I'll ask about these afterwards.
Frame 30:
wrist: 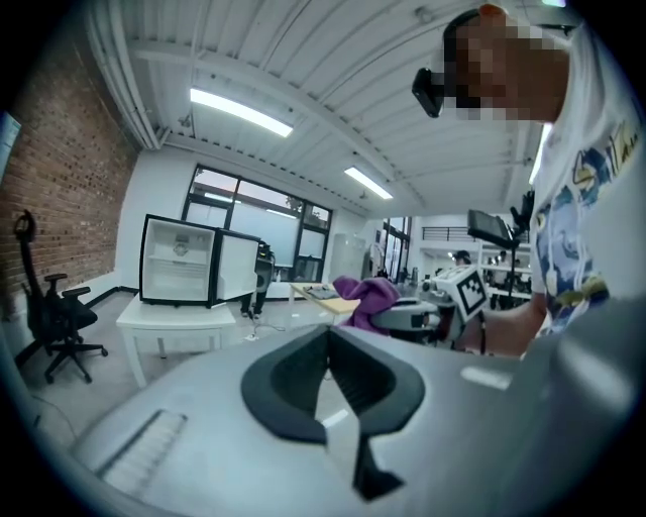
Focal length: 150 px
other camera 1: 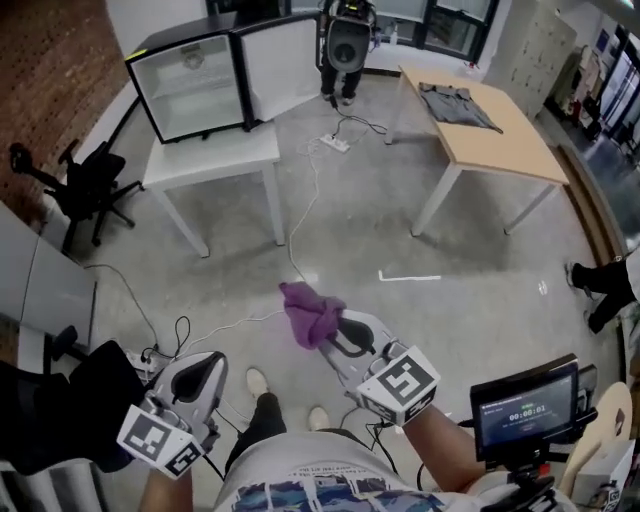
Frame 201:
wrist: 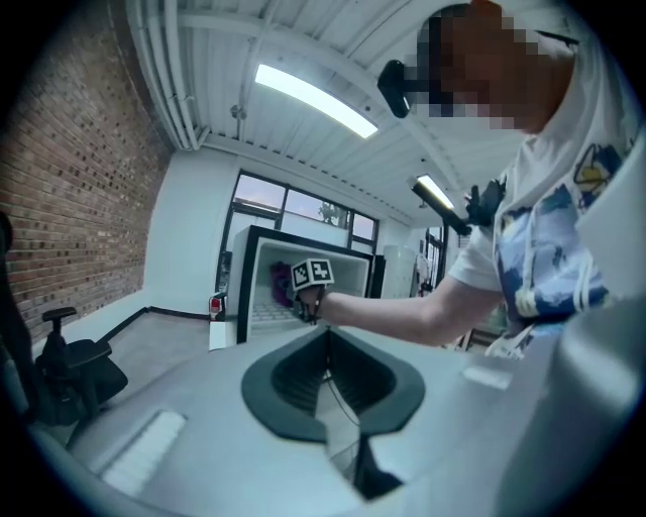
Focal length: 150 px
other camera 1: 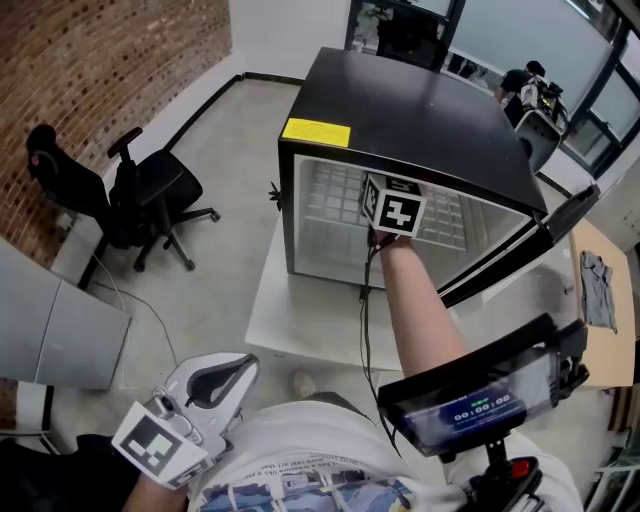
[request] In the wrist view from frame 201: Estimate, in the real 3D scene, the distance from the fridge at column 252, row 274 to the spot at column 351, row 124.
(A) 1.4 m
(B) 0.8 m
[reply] A
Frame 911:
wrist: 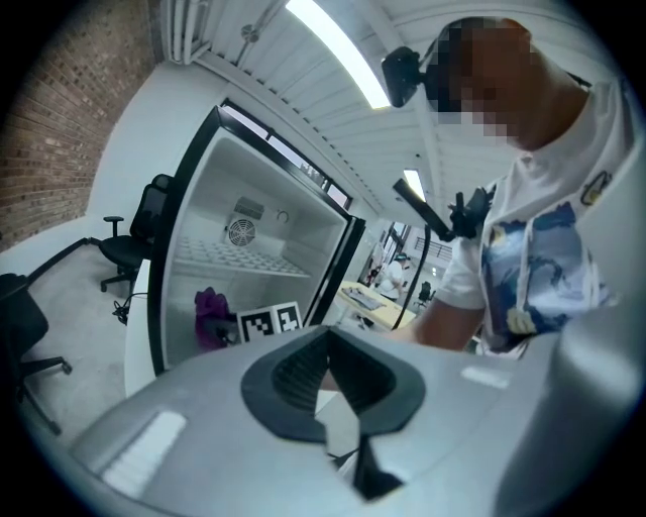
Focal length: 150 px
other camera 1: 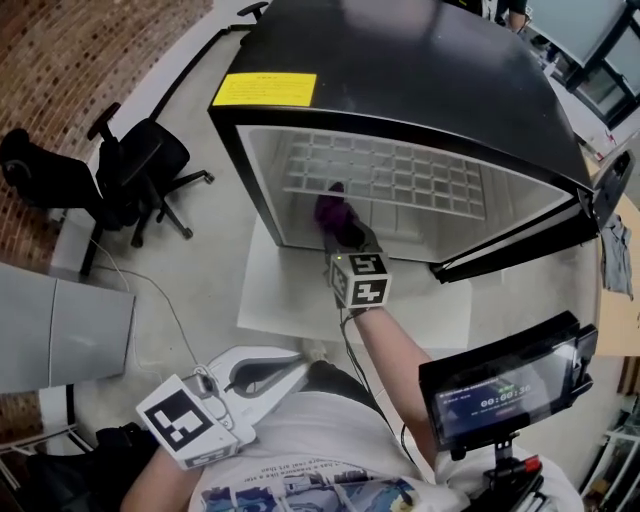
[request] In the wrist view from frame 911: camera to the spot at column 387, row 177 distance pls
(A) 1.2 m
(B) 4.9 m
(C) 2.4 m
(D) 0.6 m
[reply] C
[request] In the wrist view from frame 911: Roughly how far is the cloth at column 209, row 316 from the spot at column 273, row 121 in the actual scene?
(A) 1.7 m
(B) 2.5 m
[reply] B
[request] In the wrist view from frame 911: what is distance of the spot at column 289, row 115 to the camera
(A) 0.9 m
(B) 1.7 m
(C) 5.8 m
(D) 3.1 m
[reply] B
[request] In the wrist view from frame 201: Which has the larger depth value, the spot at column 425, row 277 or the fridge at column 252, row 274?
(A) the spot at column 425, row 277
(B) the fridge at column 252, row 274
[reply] A
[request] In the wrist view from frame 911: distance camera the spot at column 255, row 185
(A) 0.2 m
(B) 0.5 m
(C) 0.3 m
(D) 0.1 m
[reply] C
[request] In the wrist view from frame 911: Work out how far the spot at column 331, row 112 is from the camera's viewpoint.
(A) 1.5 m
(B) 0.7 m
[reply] A
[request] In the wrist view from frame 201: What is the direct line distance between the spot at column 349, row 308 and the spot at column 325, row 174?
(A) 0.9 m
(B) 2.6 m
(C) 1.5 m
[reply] B
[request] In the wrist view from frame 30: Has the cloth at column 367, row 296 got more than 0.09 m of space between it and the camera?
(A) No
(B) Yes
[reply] B
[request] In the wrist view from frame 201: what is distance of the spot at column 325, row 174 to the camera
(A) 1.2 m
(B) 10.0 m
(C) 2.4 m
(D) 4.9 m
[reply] C
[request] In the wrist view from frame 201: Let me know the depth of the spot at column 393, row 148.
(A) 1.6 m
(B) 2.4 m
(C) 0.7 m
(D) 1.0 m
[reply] A
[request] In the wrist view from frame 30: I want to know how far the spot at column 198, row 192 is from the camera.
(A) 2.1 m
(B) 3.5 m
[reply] A
